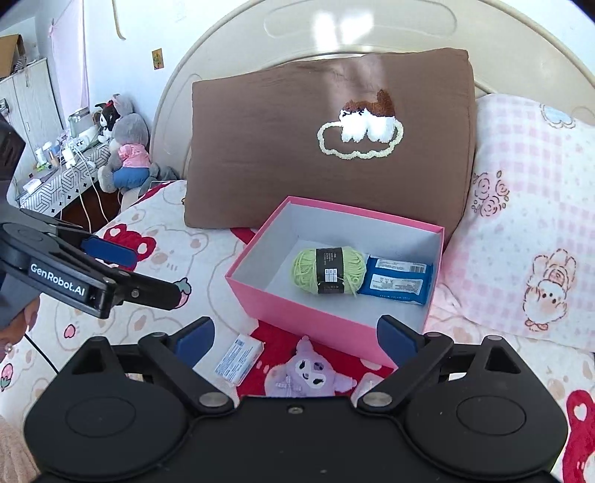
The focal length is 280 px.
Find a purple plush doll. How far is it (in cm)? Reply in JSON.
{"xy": [311, 375], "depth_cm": 34.6}
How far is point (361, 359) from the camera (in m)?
0.387
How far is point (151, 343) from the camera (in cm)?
7.7
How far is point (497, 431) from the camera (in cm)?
3.6
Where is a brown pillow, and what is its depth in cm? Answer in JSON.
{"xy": [331, 145], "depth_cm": 44.7}
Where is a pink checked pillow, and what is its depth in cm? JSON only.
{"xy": [528, 222], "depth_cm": 31.2}
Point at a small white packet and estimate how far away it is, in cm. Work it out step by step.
Position in the image: (240, 357)
Edges: (227, 350), (252, 367)
Span in the image = √((252 - 227)² + (367 - 350)²) = 30 px
True span ≈ 4.6 cm
Depth = focal length · true span / span in the image = 280 · 4.6 / 30 = 42.9 cm
